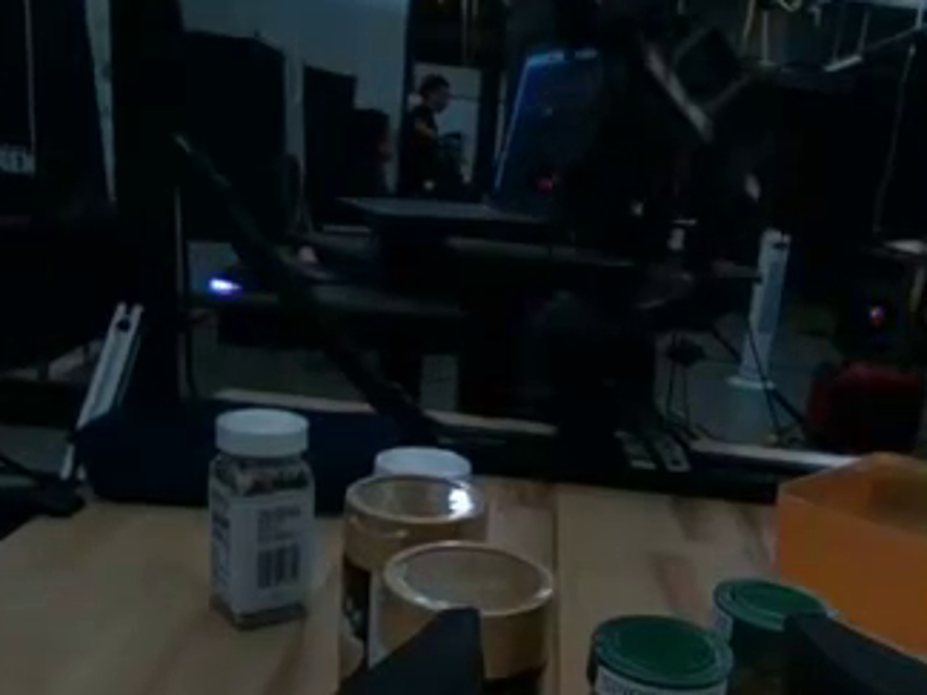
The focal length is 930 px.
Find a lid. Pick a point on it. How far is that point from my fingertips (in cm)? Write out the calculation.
Where the fingertips would meet: at (650, 648), depth ≈ 10.9 cm
Lid: at (261, 430), depth ≈ 45.7 cm
Ahead = object depth − fingertip depth = 45.7 − 10.9 = 34.8 cm
Right of the fingertips ≈ -15.7 cm
Down from the fingertips ≈ -4.8 cm
Distance = √(ahead² + right² + down²) = √(34.8² + (-15.7)² + (-4.8)²) = 38.5 cm
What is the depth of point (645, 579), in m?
0.609
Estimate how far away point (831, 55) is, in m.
4.684
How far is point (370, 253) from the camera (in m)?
1.294
